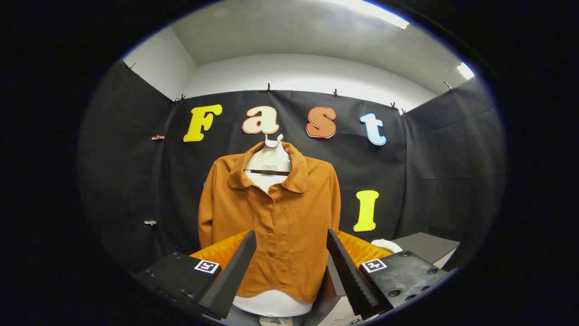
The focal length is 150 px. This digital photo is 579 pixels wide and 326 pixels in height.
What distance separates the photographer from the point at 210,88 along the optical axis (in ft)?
3.059

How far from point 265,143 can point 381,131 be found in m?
0.913

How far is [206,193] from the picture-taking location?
1.276ft

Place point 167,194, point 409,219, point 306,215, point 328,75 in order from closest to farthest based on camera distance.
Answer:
point 306,215
point 167,194
point 409,219
point 328,75

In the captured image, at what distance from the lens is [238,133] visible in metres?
0.842

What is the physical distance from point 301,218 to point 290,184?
0.112 metres

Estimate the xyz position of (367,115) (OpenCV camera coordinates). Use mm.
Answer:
(559, -461, 944)

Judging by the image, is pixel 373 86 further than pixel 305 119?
Yes

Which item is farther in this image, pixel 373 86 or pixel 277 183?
pixel 373 86

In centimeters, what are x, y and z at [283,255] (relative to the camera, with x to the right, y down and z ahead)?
(-2.6, 28.2, 35.7)

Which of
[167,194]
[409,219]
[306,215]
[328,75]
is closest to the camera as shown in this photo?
[306,215]

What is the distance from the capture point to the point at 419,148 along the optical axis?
843 millimetres

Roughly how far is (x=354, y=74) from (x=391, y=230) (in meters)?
1.617

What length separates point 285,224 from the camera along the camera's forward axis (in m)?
0.382

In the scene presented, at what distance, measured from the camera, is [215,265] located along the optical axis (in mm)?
61

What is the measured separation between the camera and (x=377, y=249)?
8.4 centimetres

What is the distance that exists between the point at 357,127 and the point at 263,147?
75.6 cm

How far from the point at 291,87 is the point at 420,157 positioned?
118.2cm

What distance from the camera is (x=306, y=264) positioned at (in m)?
0.347

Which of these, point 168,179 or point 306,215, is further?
point 168,179

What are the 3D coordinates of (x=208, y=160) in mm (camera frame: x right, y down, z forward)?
(-512, -61, 793)

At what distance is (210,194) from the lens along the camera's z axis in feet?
1.281

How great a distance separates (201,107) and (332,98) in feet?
3.189
